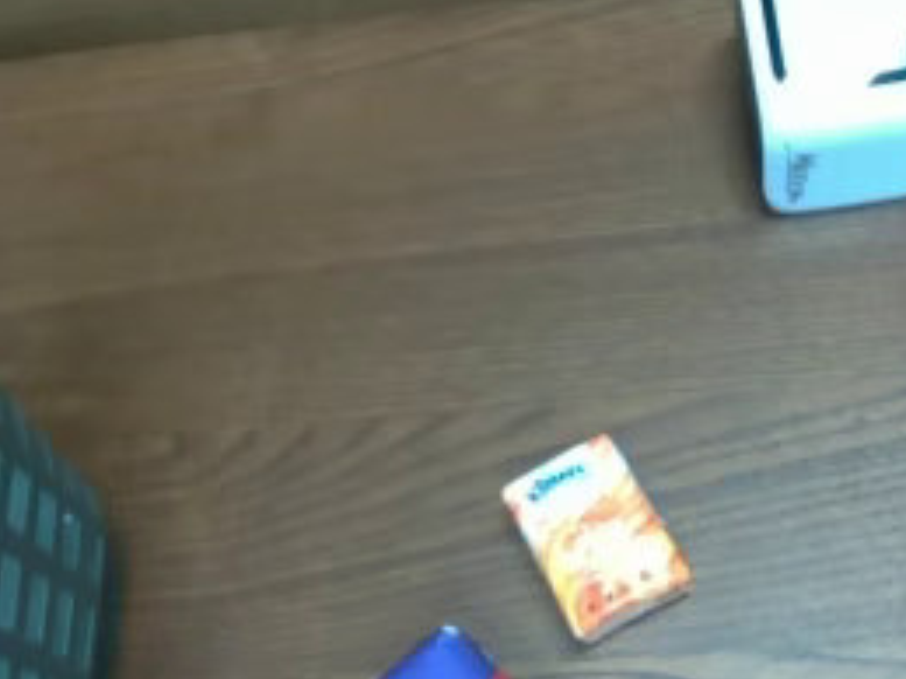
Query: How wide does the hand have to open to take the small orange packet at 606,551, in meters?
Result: I'd estimate 0.052 m.
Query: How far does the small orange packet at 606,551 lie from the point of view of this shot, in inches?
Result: 18.5 in or so.
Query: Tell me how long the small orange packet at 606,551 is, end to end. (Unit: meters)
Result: 0.075 m end to end.
